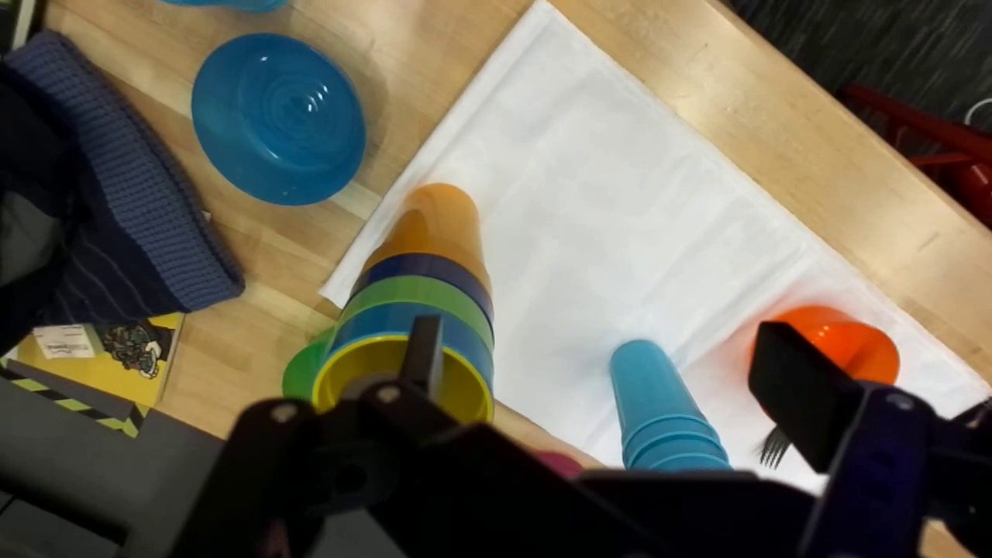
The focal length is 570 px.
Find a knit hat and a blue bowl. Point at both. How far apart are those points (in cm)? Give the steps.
Knit hat: at (147, 187), depth ≈ 43.9 cm
Blue bowl: at (279, 116), depth ≈ 44.2 cm
Gap across the image ≈ 11.5 cm
Depth gap = 44.2 - 43.9 = 0.3 cm
Distance = sqrt(gap across the image^2 + depth gap^2) = sqrt(11.5^2 + 0.3^2) = 11.5 cm
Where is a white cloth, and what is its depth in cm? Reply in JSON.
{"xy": [589, 201], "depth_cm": 47.1}
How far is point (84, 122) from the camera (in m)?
0.419
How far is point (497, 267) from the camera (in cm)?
49.8
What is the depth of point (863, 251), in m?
0.494
